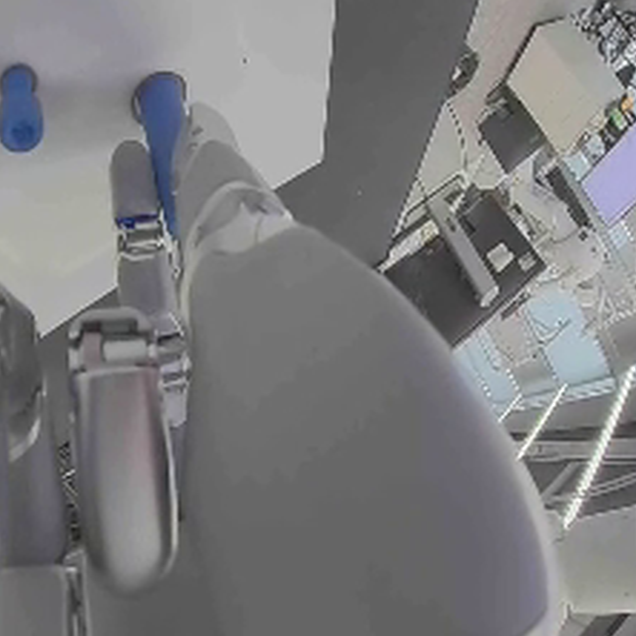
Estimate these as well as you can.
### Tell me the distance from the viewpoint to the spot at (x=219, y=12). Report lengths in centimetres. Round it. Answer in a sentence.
From the viewpoint of this photo, the spot at (x=219, y=12) is 12 cm away.

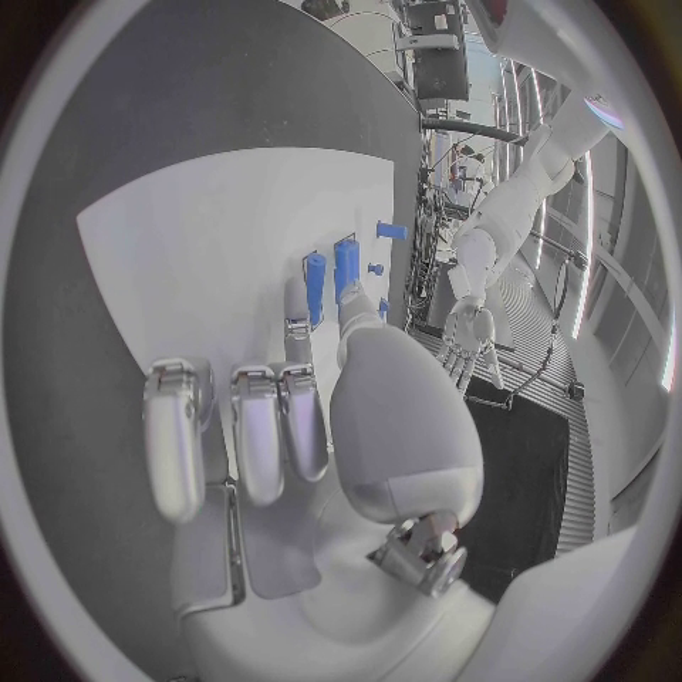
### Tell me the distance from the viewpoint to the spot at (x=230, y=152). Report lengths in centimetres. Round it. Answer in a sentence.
From the viewpoint of this photo, the spot at (x=230, y=152) is 8 cm away.

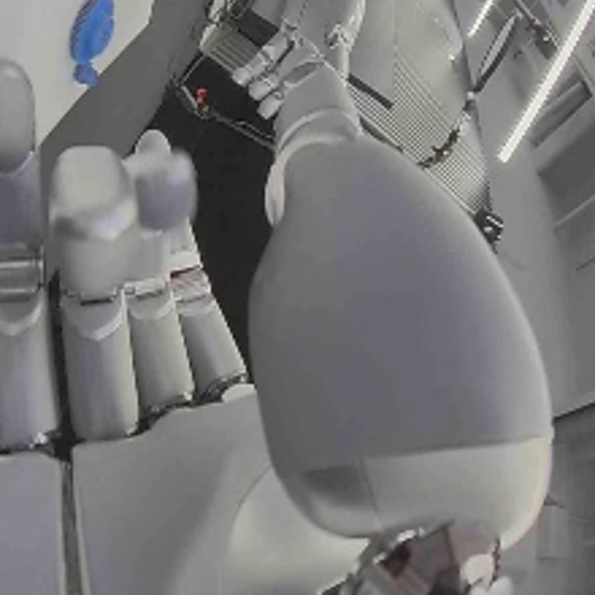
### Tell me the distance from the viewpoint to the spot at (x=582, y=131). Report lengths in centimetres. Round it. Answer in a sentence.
From the viewpoint of this photo, the spot at (x=582, y=131) is 247 cm away.

